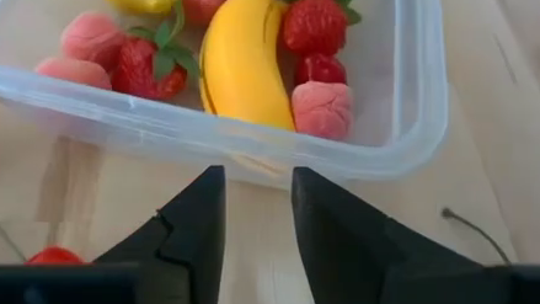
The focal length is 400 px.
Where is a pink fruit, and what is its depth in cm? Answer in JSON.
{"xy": [320, 99], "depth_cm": 16.2}
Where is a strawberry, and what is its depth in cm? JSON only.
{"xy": [320, 68], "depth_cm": 17.8}
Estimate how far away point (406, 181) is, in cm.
17.9
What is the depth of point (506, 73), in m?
0.21
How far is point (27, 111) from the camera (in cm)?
18.8
